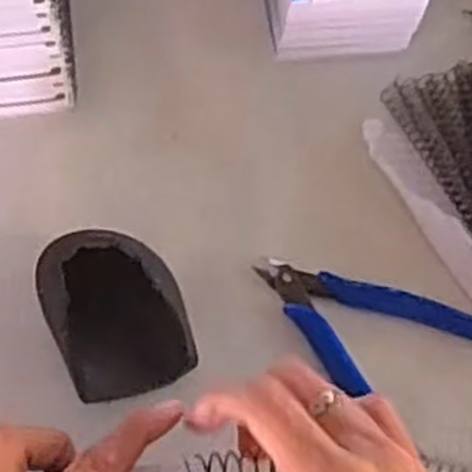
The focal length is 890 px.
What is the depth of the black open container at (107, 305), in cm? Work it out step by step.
Endpoints: (84, 229), (143, 395)
Actual span ≈ 8.8 cm
Apparent span = √((143 − 84)² + (395 − 229)²) = 176 px
Depth = focal length × actual span / apparent span = 890 × 8.8 / 176 = 44.5 cm
